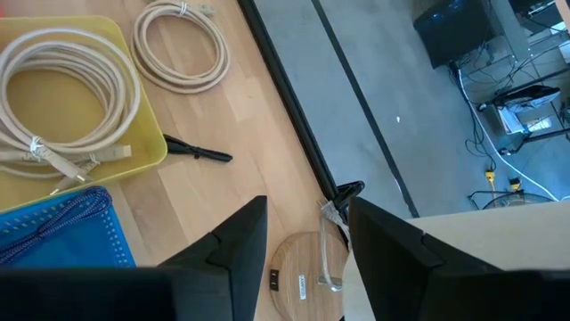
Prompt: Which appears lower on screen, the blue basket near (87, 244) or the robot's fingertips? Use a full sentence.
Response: In the shot, the blue basket near (87, 244) appears lower than the robot's fingertips.

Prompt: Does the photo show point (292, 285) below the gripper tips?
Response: Yes.

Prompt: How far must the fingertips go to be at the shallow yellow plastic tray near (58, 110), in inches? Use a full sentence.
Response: The gap between the jaw tips and the shallow yellow plastic tray near (58, 110) is about 14.7 inches.

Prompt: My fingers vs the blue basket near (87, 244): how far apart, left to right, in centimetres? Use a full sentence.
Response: The side-to-side move that centers the gripper on the blue basket near (87, 244) is 22.8 centimetres left.

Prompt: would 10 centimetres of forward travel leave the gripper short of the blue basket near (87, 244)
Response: Yes

